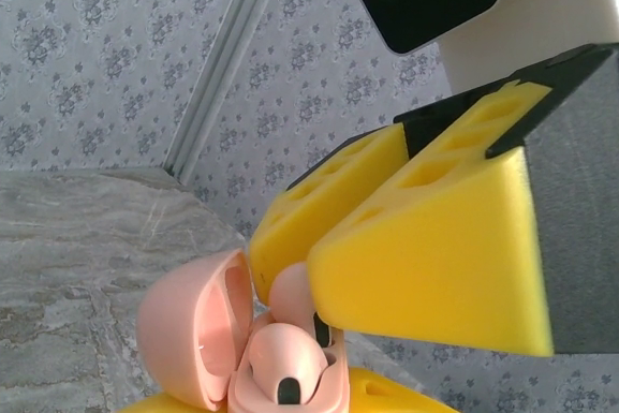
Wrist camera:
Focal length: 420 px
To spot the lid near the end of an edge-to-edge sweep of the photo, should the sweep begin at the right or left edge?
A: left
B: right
B
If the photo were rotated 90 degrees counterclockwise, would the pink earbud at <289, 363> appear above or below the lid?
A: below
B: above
B
